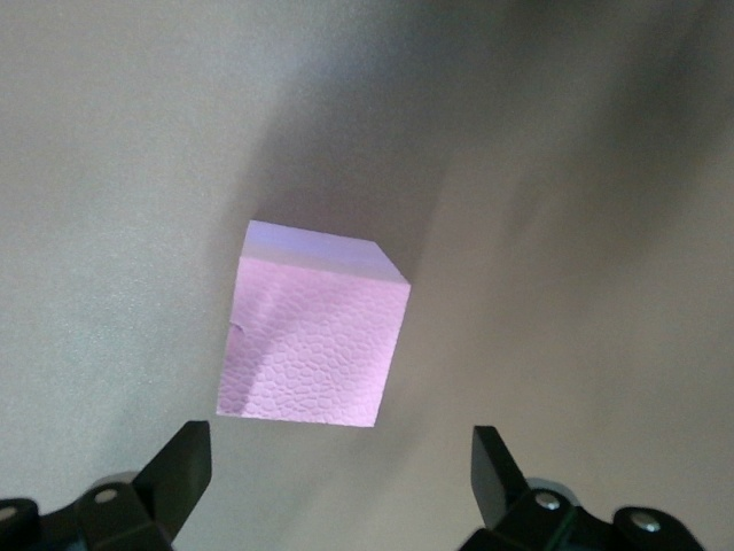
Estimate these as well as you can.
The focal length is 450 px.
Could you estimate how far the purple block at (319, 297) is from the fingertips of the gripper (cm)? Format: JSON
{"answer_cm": 5.8}
